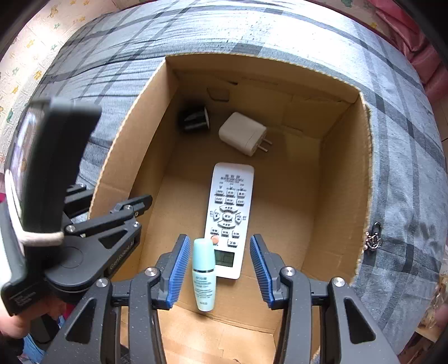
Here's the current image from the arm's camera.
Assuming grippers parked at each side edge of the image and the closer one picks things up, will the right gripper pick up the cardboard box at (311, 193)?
yes
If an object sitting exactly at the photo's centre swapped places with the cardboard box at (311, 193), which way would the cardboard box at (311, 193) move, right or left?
left
